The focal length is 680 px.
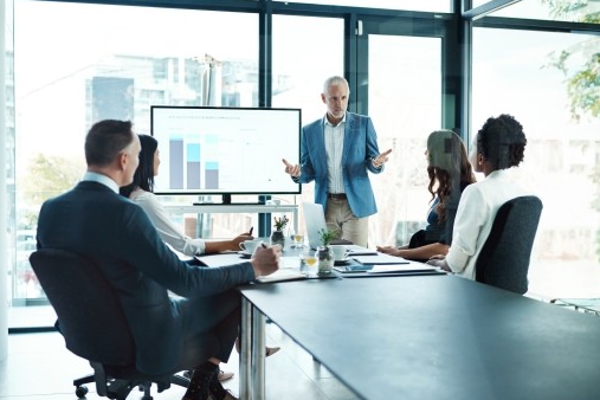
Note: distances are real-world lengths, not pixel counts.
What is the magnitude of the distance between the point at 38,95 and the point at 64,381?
214 centimetres

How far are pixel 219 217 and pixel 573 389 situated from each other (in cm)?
408

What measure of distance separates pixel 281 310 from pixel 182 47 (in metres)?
3.58

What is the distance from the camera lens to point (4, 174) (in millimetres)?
3892

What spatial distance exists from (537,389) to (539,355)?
0.81 ft

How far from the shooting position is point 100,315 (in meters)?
2.14

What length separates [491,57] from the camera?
17.5 ft

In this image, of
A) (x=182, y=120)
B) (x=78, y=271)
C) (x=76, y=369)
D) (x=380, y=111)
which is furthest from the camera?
(x=380, y=111)

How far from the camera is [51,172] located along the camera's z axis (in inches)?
188

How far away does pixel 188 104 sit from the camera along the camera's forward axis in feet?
16.4

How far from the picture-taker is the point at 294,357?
13.6 feet

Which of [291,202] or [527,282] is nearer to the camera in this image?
[527,282]

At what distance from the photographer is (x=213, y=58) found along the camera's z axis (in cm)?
506

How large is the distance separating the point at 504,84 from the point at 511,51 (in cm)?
24

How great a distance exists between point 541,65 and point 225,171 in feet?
7.52

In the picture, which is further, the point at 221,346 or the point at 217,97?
the point at 217,97

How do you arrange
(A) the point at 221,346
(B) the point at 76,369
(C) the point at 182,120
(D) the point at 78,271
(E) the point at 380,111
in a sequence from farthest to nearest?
(E) the point at 380,111 > (C) the point at 182,120 > (B) the point at 76,369 > (A) the point at 221,346 > (D) the point at 78,271

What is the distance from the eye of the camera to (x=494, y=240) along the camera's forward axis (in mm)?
2648

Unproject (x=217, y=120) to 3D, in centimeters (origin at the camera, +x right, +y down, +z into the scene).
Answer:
(-57, -55, 470)

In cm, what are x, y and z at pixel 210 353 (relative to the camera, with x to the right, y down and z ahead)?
(-33, 56, 247)

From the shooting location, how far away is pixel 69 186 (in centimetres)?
484

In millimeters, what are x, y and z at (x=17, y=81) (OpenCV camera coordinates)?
(-1980, -833, 4696)

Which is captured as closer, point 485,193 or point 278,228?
point 485,193
